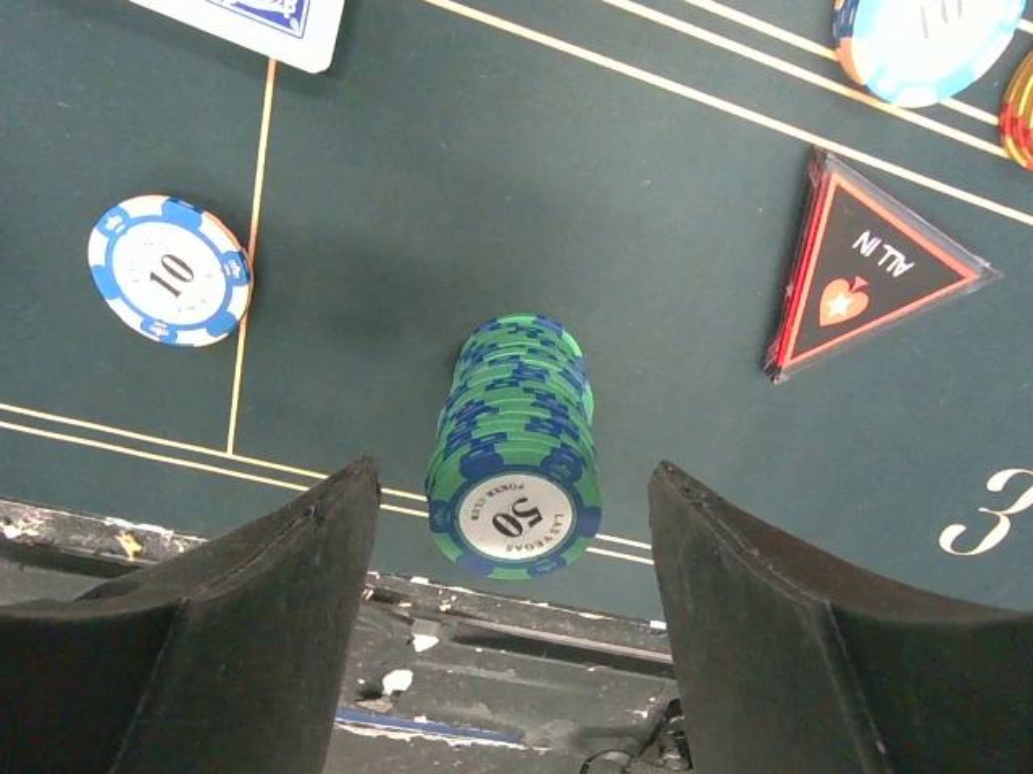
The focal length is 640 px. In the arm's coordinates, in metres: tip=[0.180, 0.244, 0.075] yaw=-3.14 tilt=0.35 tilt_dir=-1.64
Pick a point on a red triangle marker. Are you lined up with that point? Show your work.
Red triangle marker: pixel (874, 266)
Spot straight below the gripper: (511, 477)
Offset right in the picture ~ 0.105 m
Offset up in the picture ~ 0.034 m
Picture right, in the arm's axes = (cos(yaw), sin(yaw)) = (cos(-3.14), sin(-3.14)) = (-1.000, -0.002)
Picture up, in the arm's axes = (-sin(yaw), cos(yaw)) = (0.002, -1.000)
Move = offset right * picture right + offset up * picture up = 0.105 * (-1.000, -0.002) + 0.034 * (0.002, -1.000) = (-0.105, -0.034) m
Goal = tip + move = (0.180, 0.244) + (-0.105, -0.034) = (0.075, 0.210) m
Length of the move = sqrt((-0.105)**2 + (-0.034)**2) = 0.110 m
Lined up (within 0.02 m)? 0.110 >= 0.02, so no
